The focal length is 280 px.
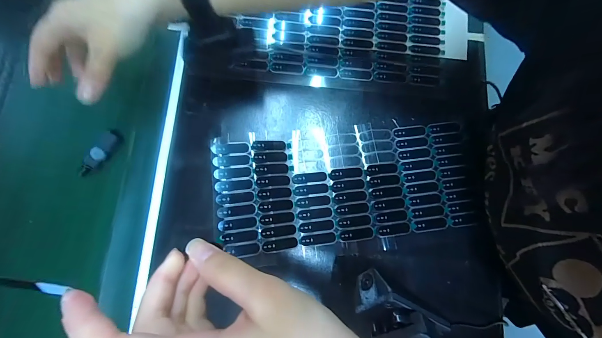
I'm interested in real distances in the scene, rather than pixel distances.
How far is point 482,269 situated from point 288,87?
293 mm

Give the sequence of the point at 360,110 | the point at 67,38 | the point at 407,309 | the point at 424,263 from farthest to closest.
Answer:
the point at 360,110, the point at 424,263, the point at 67,38, the point at 407,309

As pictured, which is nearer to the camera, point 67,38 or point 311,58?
point 67,38

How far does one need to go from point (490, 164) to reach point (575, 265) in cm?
11.5

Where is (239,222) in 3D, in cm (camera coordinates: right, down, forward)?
(-6.3, 5.4, 28.0)

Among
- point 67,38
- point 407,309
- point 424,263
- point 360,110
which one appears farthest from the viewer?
point 360,110

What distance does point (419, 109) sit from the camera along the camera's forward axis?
1.071 feet

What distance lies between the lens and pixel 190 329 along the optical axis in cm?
15.2

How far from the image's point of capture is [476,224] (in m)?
0.30

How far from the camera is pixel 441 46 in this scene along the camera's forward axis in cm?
33.9

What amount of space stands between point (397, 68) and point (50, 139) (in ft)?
1.48

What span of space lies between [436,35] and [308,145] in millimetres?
213

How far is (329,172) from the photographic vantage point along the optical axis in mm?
304

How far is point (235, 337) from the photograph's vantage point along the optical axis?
11.3cm

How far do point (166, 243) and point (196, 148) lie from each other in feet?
0.34

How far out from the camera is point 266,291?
0.13 meters

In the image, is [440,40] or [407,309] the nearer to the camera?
[407,309]

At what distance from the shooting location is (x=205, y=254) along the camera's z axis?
142 millimetres

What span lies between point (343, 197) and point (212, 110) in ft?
0.58

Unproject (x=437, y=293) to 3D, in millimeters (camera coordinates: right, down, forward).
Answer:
(139, 127, 280)

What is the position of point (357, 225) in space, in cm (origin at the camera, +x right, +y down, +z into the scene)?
(6.1, 6.1, 29.3)

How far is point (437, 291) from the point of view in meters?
0.28
